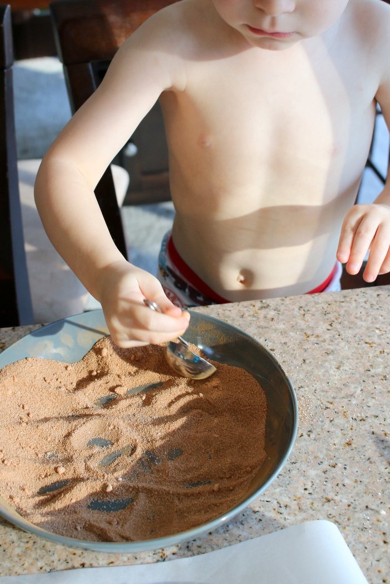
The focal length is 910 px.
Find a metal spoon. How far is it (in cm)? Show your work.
Position in the image: (184, 355)
Edge pixels: (143, 300), (202, 378)
Size in the image = √((202 − 143)² + (378 − 300)²) = 98 px
Actual size ≈ 9.0 cm
Depth = focal length × actual size / size in the image = 910 × 9.0 / 98 = 83.6 cm
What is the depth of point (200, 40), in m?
0.965
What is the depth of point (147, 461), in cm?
76.1
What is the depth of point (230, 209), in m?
1.051
